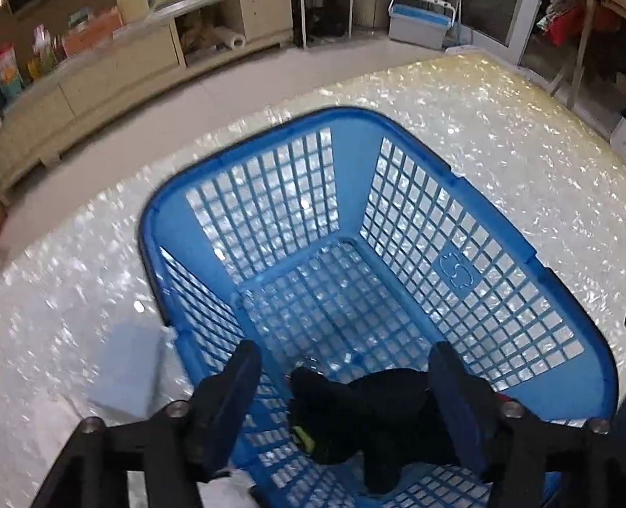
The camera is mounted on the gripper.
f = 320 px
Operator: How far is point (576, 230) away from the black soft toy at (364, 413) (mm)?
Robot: 348 millimetres
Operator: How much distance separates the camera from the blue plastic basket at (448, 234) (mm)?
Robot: 196 millimetres
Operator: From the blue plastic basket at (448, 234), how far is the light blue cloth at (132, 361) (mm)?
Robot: 276 millimetres
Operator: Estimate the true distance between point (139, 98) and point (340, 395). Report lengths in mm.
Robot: 1515 millimetres
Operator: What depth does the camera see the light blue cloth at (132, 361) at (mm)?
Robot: 244 millimetres
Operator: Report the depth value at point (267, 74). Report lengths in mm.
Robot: 1270 millimetres
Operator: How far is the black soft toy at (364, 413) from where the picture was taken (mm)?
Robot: 157 millimetres
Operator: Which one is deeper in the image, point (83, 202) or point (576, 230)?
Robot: Point (83, 202)
